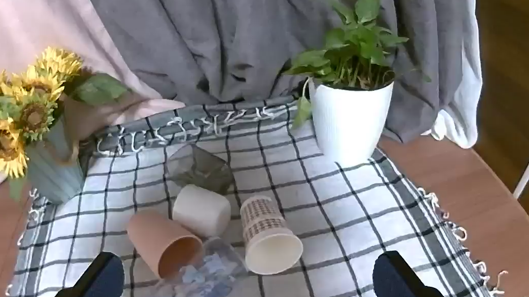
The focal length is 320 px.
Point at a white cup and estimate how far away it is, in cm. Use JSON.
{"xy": [201, 210], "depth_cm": 42.2}
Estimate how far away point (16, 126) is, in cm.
35.9
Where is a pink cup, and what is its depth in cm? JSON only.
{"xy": [162, 238], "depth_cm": 37.1}
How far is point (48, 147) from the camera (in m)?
0.457
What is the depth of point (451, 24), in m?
0.400
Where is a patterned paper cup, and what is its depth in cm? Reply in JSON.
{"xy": [269, 236], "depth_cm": 36.3}
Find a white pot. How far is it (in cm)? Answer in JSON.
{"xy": [348, 115], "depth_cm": 45.4}
